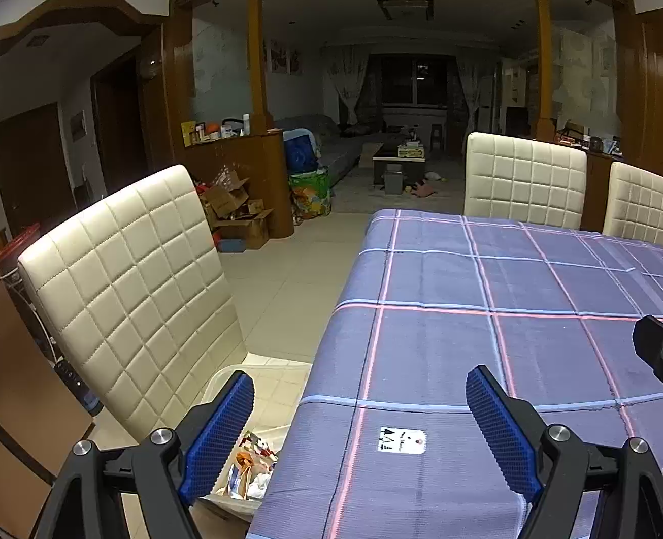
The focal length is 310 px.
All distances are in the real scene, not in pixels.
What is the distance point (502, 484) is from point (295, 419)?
8.45 inches

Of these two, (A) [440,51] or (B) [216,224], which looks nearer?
(B) [216,224]

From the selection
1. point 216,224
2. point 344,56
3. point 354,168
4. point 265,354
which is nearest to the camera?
point 265,354

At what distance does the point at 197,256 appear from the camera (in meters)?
0.60

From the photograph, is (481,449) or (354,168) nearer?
(481,449)

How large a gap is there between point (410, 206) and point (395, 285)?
8.965 ft

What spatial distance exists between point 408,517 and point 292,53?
5266 mm

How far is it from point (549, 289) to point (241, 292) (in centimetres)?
177.6

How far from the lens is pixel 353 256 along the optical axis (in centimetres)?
220.7

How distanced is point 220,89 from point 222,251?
145.1 cm

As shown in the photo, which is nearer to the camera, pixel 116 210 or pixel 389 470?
pixel 389 470

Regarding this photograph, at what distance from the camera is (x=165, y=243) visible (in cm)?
52.7

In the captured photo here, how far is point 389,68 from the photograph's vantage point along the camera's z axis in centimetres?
502.1

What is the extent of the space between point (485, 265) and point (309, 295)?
55.41 inches

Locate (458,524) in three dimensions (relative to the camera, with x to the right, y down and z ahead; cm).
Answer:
(9.5, 20.1, 16.9)

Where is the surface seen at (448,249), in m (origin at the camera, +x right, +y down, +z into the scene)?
(0.221, -0.039, 0.564)

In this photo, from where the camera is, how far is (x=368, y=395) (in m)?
0.30

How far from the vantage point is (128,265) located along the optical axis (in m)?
0.45

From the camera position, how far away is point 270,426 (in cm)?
59.0

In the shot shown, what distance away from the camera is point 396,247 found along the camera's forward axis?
58.5 centimetres

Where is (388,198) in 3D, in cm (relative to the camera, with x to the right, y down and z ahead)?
(60.8, -76.8, 327.9)

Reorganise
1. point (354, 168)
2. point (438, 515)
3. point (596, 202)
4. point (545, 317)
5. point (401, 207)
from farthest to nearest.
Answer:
point (354, 168) → point (401, 207) → point (596, 202) → point (545, 317) → point (438, 515)

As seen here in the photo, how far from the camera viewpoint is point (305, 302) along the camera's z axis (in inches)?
70.64
